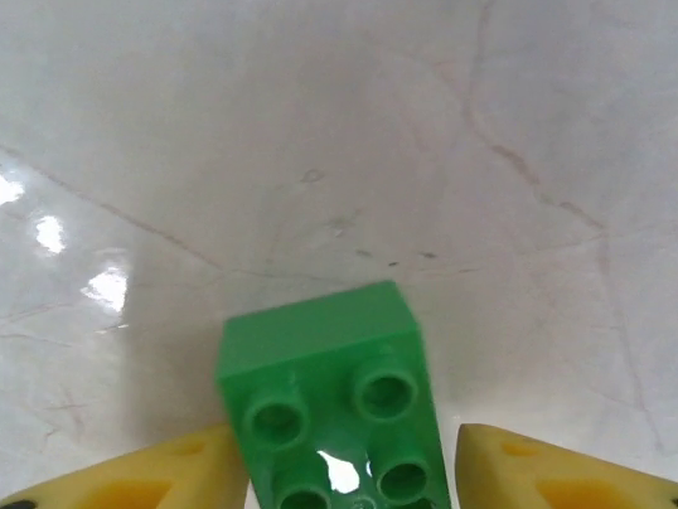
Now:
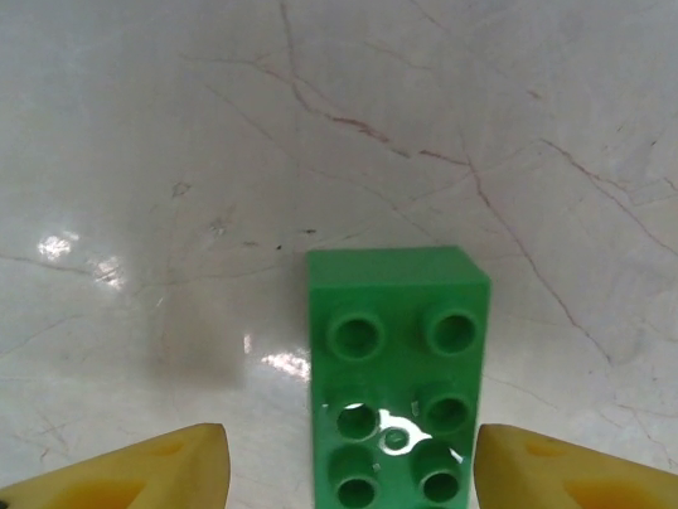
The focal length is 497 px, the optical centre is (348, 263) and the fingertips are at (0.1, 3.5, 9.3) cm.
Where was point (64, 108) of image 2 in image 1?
[219, 54]
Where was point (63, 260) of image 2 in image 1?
[157, 221]
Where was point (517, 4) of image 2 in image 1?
out of view
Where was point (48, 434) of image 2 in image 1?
[64, 410]
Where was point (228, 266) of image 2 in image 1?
[333, 271]
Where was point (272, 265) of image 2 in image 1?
[379, 281]
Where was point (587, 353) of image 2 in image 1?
[642, 438]
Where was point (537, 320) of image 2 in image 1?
[609, 396]
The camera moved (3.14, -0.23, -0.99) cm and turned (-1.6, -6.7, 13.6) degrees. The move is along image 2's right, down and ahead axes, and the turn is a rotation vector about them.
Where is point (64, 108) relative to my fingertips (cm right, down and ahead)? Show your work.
In image 1: (219, 54)
Lens distortion: small
With the camera's turn undone = (219, 54) rotated by (1.6, 6.7, -13.6) degrees = (232, 73)
Parallax in x = 232 - 64 = 168 px
Pixels from centre = 232 - 348 = -116 px
Depth = (focal length × move right - pixels from centre × move ahead) / parallax = (497 × 3.14 - (-116) × (-0.99)) / 168 = (1560.58 - 114.84) / 168 = 1445.74 / 168 = 8.6 cm
Right of the camera = (x - centre x) × depth / focal length = (64 - 348) × 8.6 / 497 = -4.9 cm
Down from the camera = (y - centre y) × depth / focal length = (108 - 263) × 8.6 / 497 = -2.7 cm
Offset = (right, down, depth) - fingertips = (-4.9, -2.7, 8.6) - (0.1, 3.5, 9.3) = (-5.0, -6.2, -0.7) cm
Between the fingers? no
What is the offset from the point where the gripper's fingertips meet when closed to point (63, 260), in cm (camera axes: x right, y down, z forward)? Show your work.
In image 1: (157, 221)
Lens distortion: small
With the camera's turn undone = (157, 221) rotated by (1.6, 6.7, -13.6) degrees = (215, 247)
Parallax in x = 215 - 63 = 152 px
Pixels from centre = 215 - 348 = -133 px
Depth = (focal length × move right - pixels from centre × move ahead) / parallax = (497 × 3.14 - (-133) × (-0.99)) / 152 = (1560.58 - 131.67) / 152 = 1428.91 / 152 = 9.4 cm
Right of the camera = (x - centre x) × depth / focal length = (63 - 348) × 9.4 / 497 = -5.4 cm
Down from the camera = (y - centre y) × depth / focal length = (260 - 263) × 9.4 / 497 = -0.1 cm
Offset = (right, down, depth) - fingertips = (-5.4, -0.1, 9.4) - (0.1, 3.5, 9.3) = (-5.5, -3.6, 0.1) cm
Between the fingers? no
